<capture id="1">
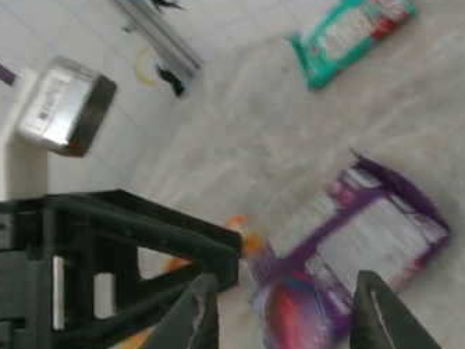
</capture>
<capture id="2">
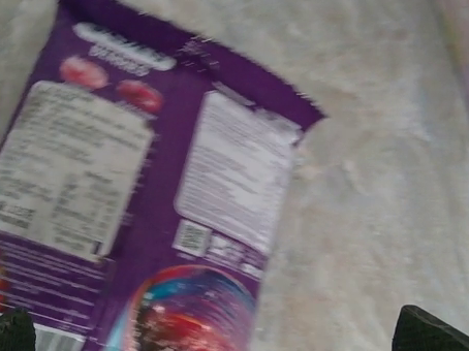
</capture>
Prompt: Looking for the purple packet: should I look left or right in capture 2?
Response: left

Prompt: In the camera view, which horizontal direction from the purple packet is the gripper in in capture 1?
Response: left

